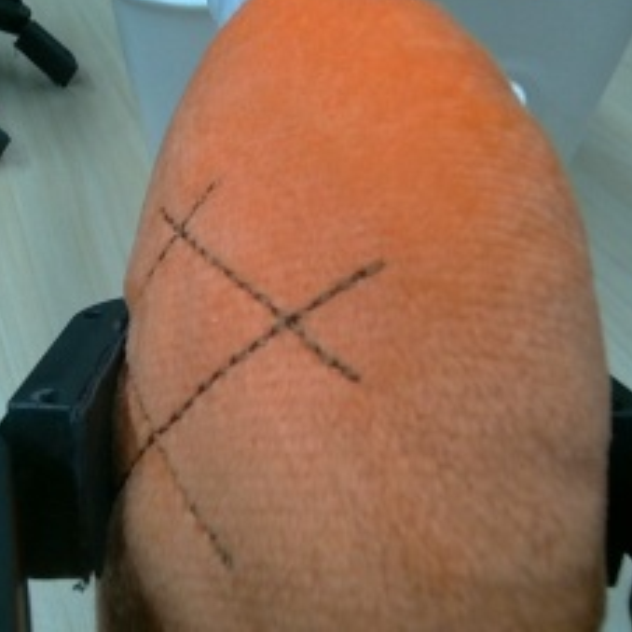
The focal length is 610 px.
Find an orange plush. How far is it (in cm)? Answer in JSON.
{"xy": [348, 339], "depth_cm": 6.0}
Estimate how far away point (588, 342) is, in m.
0.061
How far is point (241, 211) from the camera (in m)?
0.070
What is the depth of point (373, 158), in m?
0.065
